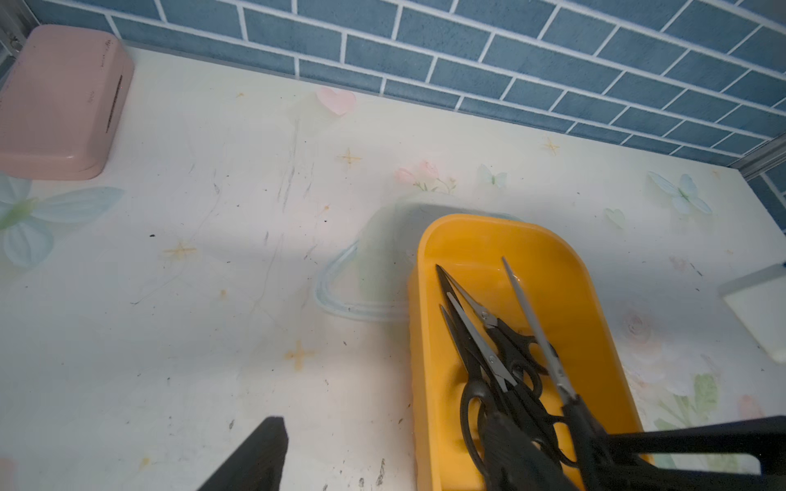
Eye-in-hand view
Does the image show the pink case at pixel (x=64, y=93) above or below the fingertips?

Above

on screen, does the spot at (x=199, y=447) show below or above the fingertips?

Below

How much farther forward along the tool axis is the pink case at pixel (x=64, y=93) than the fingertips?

23.1 cm

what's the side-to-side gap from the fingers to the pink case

Left 29.8 cm

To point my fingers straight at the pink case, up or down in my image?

Up

